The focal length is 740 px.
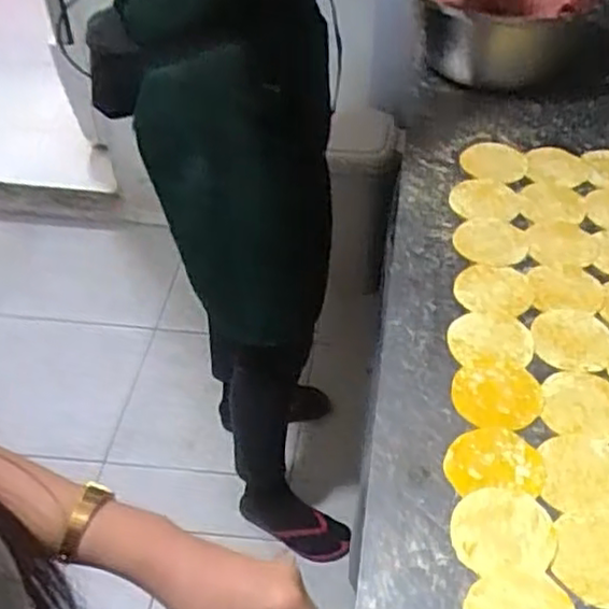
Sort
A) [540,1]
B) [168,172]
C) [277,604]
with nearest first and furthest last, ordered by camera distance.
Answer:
[277,604], [540,1], [168,172]

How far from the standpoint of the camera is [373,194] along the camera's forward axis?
1620mm

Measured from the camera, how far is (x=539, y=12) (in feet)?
3.216

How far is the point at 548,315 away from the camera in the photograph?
0.743 meters

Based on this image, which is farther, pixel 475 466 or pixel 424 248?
pixel 424 248

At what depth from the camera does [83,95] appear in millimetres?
2191

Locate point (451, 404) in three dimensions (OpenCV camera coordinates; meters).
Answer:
(0.135, 0.092, 0.670)

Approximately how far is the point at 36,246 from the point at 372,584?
1.833 meters

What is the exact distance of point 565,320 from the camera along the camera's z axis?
741 millimetres

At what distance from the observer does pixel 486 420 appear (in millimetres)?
655

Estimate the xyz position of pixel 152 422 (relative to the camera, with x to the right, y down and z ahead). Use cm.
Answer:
(-35.0, 27.7, 176.2)

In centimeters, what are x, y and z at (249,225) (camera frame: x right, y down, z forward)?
(-7.8, -11.3, 111.9)

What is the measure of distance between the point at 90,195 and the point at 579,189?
155.0 centimetres

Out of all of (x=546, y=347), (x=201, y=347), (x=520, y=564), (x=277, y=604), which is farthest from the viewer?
(x=201, y=347)

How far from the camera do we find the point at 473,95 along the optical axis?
1.045m

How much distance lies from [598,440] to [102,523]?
0.422 m

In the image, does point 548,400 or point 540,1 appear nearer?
point 548,400

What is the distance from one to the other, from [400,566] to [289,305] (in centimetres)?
67.3

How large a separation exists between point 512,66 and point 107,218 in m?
1.377

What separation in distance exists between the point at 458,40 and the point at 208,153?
37.1cm

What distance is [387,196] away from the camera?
5.315ft

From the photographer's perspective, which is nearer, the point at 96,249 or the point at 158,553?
the point at 158,553

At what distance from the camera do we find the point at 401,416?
0.662m
